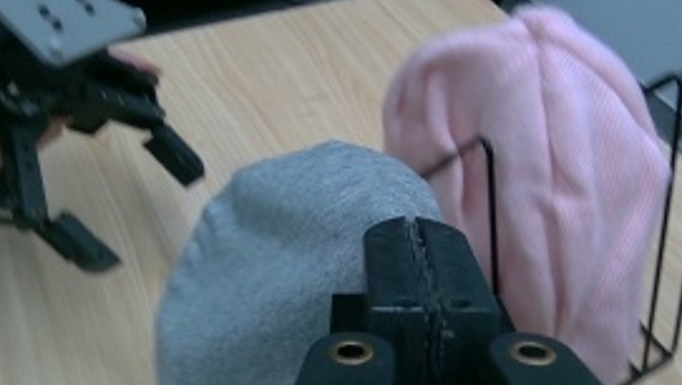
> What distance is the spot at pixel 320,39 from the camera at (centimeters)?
Its depth is about 58.9 cm.
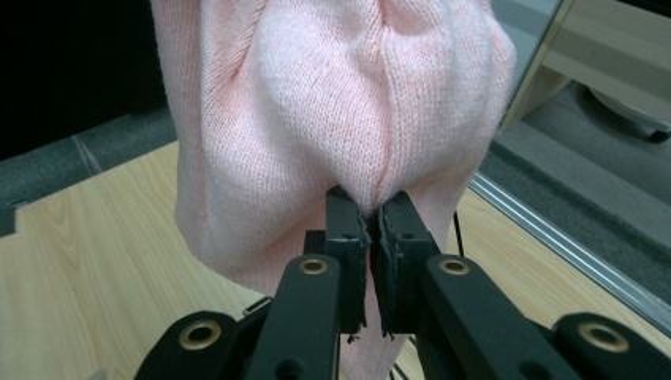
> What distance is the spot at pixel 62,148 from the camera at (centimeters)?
Its depth is about 136.8 cm.
